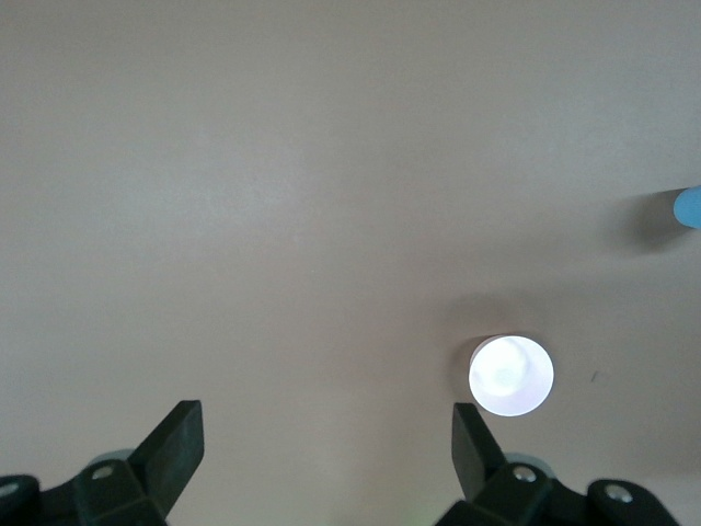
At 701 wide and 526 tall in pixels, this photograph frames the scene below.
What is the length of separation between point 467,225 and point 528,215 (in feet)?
0.293

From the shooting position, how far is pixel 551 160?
23.66 inches

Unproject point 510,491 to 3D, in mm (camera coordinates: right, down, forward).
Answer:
(38, 54, 102)

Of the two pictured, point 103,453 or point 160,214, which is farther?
point 103,453

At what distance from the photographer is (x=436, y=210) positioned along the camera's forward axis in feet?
2.022

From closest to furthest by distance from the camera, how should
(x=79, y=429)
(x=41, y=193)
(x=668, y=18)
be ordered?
1. (x=668, y=18)
2. (x=41, y=193)
3. (x=79, y=429)

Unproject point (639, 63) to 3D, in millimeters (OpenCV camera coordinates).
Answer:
(392, -281, 578)

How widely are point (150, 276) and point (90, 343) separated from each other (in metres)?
0.150

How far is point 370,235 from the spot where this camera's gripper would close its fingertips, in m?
0.474

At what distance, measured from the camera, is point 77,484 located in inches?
4.03

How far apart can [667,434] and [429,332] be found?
40.7 centimetres

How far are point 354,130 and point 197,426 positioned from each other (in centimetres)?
52.4

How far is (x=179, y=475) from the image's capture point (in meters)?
0.133

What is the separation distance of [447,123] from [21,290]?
0.694 metres

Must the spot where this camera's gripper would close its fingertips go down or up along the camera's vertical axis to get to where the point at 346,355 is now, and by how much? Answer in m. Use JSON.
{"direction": "down", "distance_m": 0.073}

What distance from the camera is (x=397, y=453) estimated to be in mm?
674

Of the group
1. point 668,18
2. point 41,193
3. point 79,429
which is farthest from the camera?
point 79,429

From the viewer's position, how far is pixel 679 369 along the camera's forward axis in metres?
0.639

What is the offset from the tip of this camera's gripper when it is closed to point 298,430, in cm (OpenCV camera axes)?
(-7.8, 19.6, 50.8)

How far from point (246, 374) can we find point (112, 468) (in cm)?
57.4

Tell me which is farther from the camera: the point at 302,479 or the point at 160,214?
the point at 302,479

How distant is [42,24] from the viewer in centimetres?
59.6

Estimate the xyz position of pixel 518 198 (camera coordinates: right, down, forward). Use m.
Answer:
(0.237, -0.099, 0.610)

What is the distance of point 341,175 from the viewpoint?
61.3 centimetres

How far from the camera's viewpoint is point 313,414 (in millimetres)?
668

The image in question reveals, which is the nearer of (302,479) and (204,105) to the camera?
(204,105)

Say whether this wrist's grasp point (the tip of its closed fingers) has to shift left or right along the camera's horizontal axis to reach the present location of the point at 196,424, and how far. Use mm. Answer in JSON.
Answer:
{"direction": "left", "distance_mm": 45}
